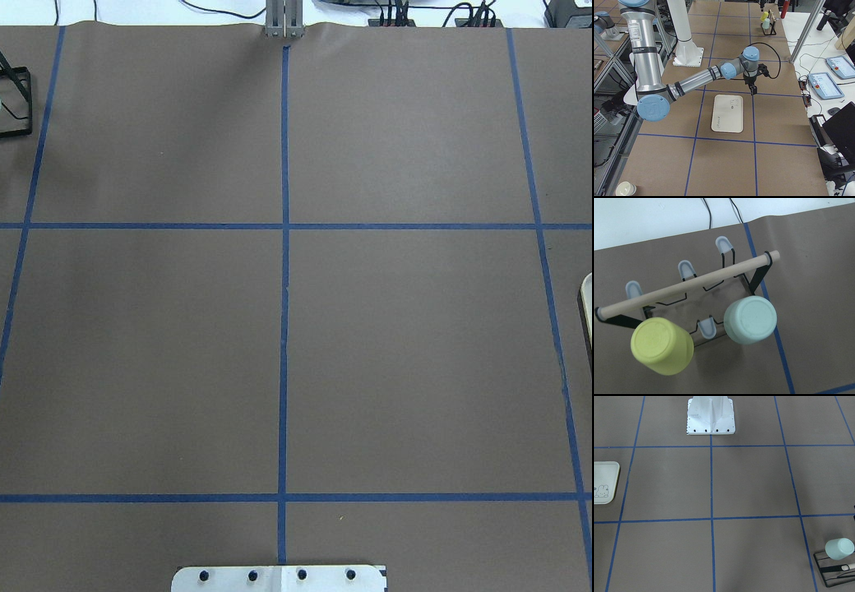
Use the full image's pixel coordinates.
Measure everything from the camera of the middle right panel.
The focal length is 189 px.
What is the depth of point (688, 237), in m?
0.451
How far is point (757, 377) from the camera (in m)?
0.383
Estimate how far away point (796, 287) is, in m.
0.427
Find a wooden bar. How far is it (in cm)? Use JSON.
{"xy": [687, 285], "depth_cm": 23.8}
